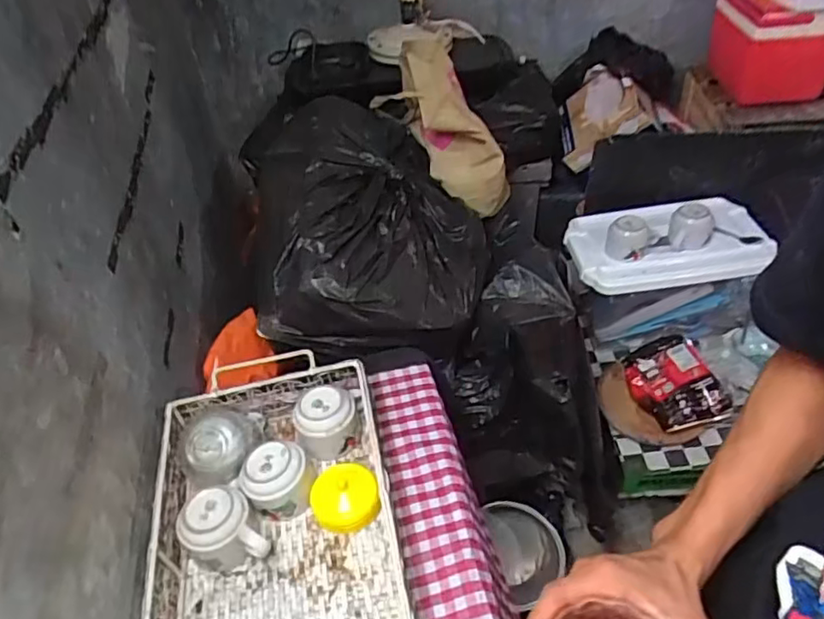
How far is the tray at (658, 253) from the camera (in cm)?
124.1
